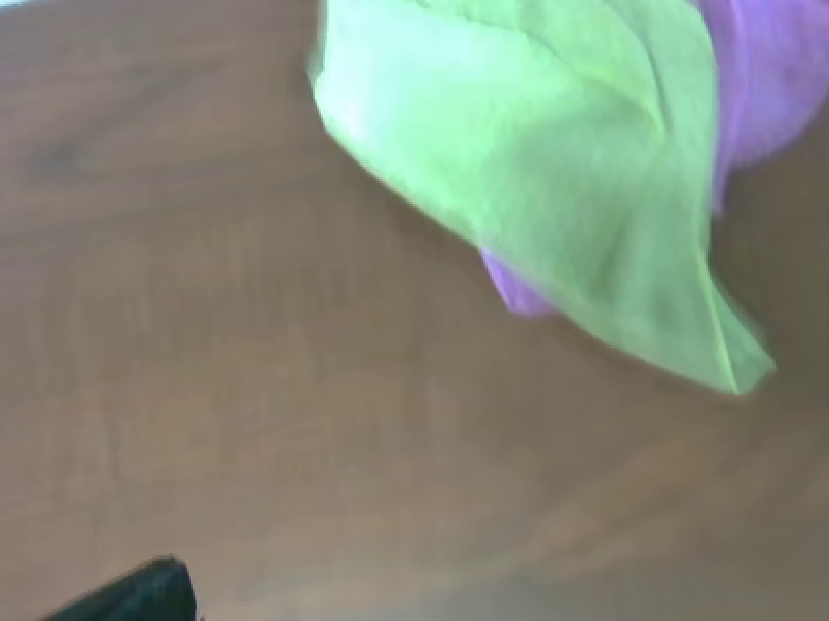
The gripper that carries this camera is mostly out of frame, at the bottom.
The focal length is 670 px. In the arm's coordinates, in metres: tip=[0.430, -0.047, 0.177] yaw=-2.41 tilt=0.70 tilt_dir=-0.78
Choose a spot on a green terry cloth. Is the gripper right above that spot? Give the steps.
Green terry cloth: at (521, 110)
Spot straight below the gripper: (530, 574)
Error right in the image ≈ -0.002 m
Error up in the image ≈ 0.182 m
Image right, in the arm's axes = (cos(yaw), sin(yaw)) = (cos(-2.41), sin(-2.41)) = (-0.744, -0.668)
Image up, in the arm's axes = (-sin(yaw), cos(yaw)) = (0.668, -0.744)
Move = error right × image right + error up × image up = -0.002 × (-0.744, -0.668) + 0.182 × (0.668, -0.744) = (0.123, -0.134) m
Goal = tip + move = (0.430, -0.047) + (0.123, -0.134) = (0.553, -0.181) m
Distance to move = √(0.123² + (-0.134)²) = 0.182 m
Lined up (within 0.02 m)? 0.182 ≥ 0.02, so no
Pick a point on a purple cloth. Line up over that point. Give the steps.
Purple cloth: at (782, 40)
Spot straight below the gripper: (530, 574)
Error right in the image ≈ 0.118 m
Error up in the image ≈ 0.237 m
Image right, in the arm's axes = (cos(yaw), sin(yaw)) = (cos(-2.41), sin(-2.41)) = (-0.744, -0.668)
Image up, in the arm's axes = (-sin(yaw), cos(yaw)) = (0.668, -0.744)
Move = error right × image right + error up × image up = 0.118 × (-0.744, -0.668) + 0.237 × (0.668, -0.744) = (0.071, -0.255) m
Goal = tip + move = (0.430, -0.047) + (0.071, -0.255) = (0.501, -0.302) m
Distance to move = √(0.071² + (-0.255)²) = 0.265 m
Lined up to begin with (within 0.02 m)? 0.265 ≥ 0.02, so no
